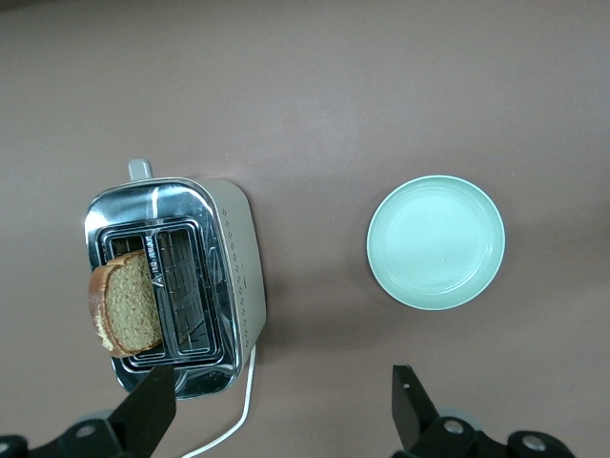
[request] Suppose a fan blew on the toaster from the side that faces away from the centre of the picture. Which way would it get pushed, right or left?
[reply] right
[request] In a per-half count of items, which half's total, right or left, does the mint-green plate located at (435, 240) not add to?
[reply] left
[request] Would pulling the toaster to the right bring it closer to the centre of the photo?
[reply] yes
